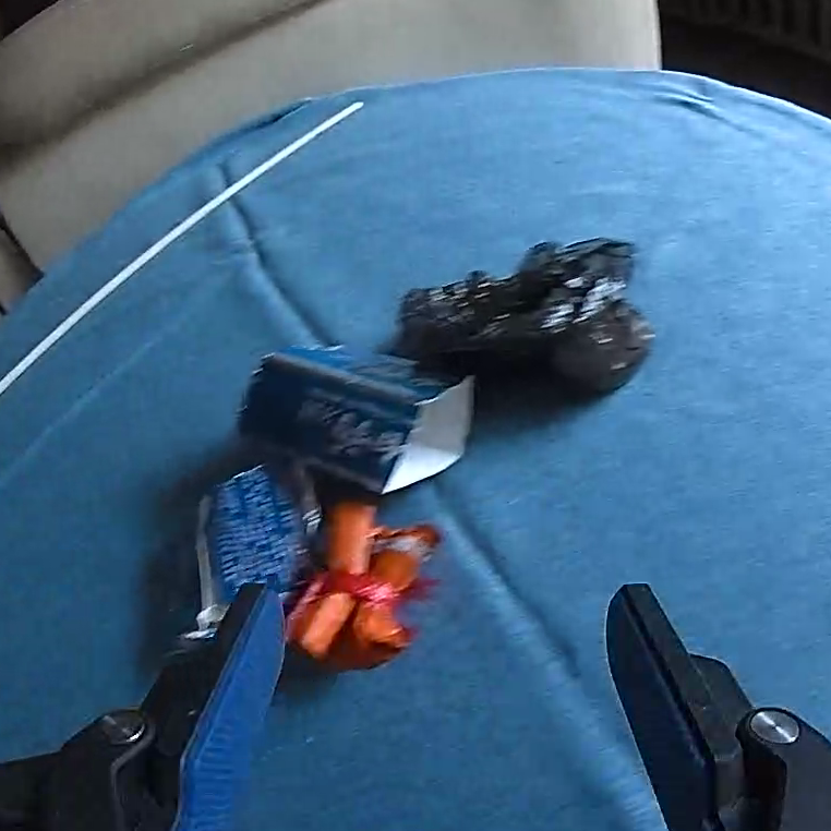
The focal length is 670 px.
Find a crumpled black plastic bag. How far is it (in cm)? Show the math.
Position in the image: (536, 316)
Edges: (395, 333), (641, 313)
Size in the image = sqrt((641 - 395)**2 + (333 - 313)**2) = 247 px
True size ~ 11.2 cm
Depth = focal length * true size / size in the image = 670 * 11.2 / 247 = 30.4 cm
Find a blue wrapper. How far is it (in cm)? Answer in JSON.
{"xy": [252, 524], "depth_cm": 28.5}
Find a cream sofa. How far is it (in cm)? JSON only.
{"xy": [279, 16], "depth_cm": 63.6}
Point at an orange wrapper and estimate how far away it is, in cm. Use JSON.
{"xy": [361, 600], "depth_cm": 24.9}
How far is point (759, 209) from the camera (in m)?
0.39
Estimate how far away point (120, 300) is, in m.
0.52
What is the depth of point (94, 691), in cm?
27.0
